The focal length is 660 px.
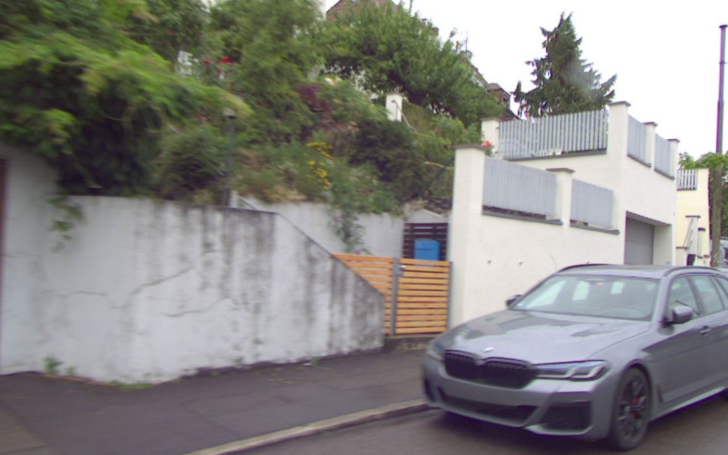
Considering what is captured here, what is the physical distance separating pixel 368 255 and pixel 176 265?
14.1 feet

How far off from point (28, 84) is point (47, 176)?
121cm

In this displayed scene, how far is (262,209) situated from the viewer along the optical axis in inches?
372

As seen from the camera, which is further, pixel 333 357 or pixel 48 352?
pixel 333 357

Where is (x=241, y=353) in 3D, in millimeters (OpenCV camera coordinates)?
(-1469, 1435, 7693)

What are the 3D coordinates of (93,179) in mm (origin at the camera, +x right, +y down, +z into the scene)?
(-3147, -539, 7465)

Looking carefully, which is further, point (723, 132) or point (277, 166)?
point (723, 132)

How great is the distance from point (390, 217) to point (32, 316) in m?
5.92

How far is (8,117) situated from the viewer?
670 centimetres

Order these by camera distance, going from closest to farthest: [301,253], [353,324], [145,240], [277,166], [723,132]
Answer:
[145,240] < [301,253] < [353,324] < [277,166] < [723,132]

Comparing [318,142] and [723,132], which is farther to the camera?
[723,132]

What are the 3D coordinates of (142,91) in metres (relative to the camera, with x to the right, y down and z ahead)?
(-2.21, -1.30, 6.48)

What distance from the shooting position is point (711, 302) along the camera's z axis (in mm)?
7164

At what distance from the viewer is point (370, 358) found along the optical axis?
8.65 meters

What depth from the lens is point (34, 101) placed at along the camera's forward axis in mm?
7245

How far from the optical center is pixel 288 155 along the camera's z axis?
10.4 m

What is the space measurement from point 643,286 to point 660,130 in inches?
415

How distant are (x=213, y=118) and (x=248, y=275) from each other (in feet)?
11.5

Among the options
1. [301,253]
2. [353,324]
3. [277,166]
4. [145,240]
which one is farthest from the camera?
[277,166]

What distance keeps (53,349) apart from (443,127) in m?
10.6

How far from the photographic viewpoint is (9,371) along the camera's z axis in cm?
700

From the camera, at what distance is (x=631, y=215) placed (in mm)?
16938

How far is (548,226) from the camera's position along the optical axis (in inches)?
484
